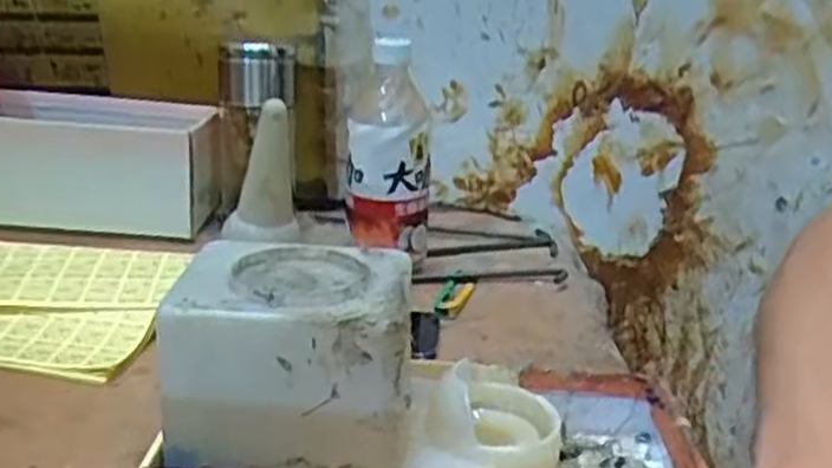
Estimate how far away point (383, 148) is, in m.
0.717
